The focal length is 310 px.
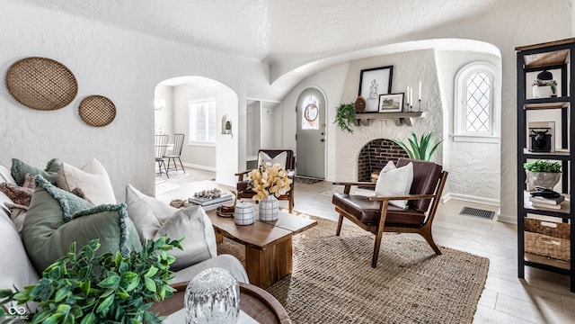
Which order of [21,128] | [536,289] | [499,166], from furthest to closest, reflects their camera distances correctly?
[499,166], [21,128], [536,289]

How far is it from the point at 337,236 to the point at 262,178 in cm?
131

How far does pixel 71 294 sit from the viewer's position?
0.54 m

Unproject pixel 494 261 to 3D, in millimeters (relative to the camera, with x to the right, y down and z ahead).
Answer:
(1805, 865, 2668)

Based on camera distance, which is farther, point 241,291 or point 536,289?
point 536,289

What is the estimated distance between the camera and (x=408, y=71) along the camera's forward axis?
16.7 ft

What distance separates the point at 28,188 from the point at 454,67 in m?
5.52

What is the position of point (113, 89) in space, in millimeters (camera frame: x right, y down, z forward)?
(-2206, -918, 3885)

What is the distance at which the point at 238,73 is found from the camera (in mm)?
5465

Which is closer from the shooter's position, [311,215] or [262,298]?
[262,298]

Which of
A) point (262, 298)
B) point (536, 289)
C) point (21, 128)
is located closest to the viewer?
point (262, 298)

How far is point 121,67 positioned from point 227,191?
2662 mm

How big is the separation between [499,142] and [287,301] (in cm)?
430

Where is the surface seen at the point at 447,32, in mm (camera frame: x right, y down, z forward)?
(2126, -1709, 4059)

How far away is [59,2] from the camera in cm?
332

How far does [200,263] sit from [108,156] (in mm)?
3163

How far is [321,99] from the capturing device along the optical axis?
641cm

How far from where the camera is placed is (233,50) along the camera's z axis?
516cm

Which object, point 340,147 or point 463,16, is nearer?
point 463,16

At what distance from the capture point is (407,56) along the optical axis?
5059 mm

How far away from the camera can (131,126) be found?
13.4 feet

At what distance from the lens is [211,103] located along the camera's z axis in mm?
8305

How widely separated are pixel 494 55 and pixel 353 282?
4.24 m
